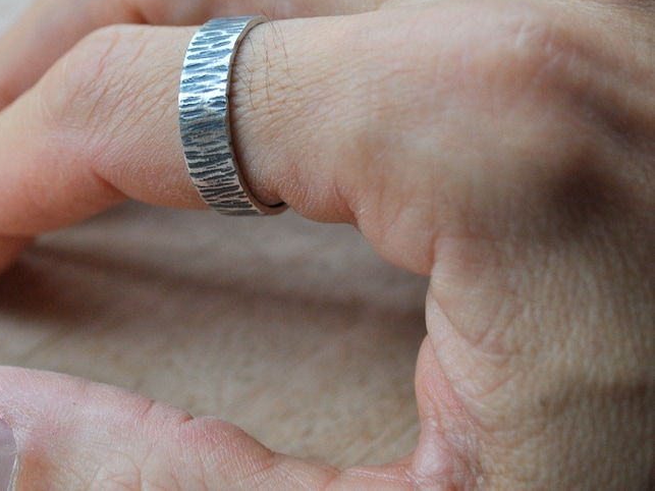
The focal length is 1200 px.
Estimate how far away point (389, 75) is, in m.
0.125
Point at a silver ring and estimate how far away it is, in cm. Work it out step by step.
Pixel: (216, 118)
Edges: (208, 22), (224, 214)
Apparent span = √((224 - 208)² + (214 - 22)²) = 193 px
Physical span ≈ 2.1 cm
Distance = focal length × physical span / apparent span = 1200 × 2.1 / 193 = 13.1 cm
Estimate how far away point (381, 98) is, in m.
0.125
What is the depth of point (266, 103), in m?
0.130
